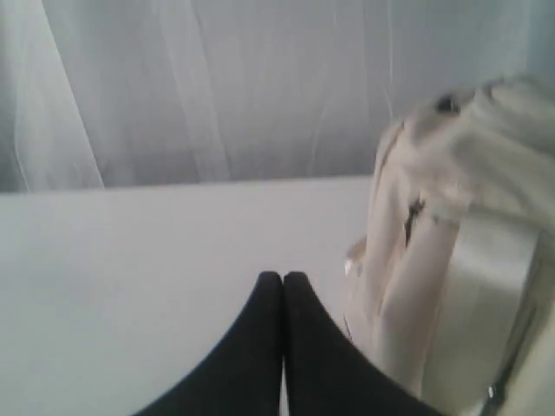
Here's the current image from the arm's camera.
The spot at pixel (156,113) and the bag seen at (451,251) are 641 mm apart.
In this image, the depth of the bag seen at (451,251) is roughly 245 mm.
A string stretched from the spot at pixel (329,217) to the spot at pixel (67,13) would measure 547 mm.
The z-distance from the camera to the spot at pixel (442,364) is 244 mm.
